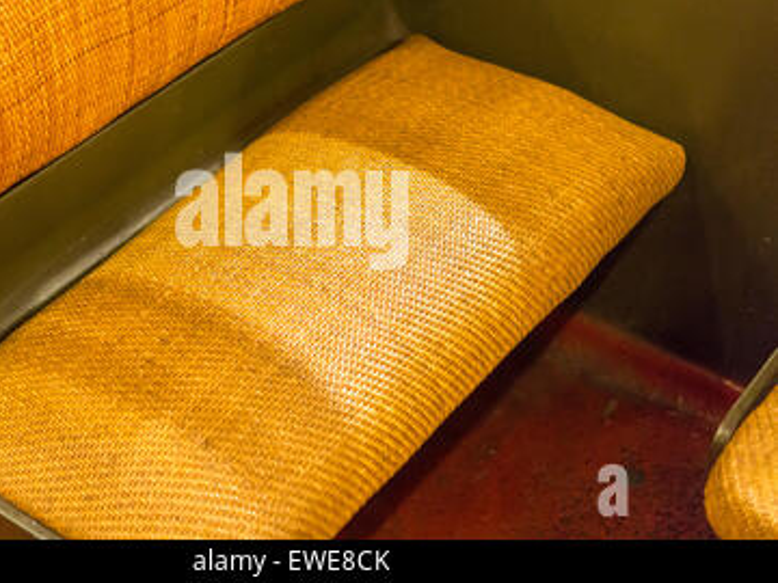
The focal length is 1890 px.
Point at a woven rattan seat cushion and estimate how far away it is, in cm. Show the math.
Pixel: (303, 322)
Edge pixels: (5, 497), (640, 128)
Apparent span = sqrt((640 - 5)^2 + (497 - 128)^2) = 734 px
True span: about 76.0 cm
Distance = focal length * true span / apparent span = 1890 * 76.0 / 734 = 195.7 cm
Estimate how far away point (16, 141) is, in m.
1.90
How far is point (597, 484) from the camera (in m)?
2.30
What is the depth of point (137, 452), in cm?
184.3
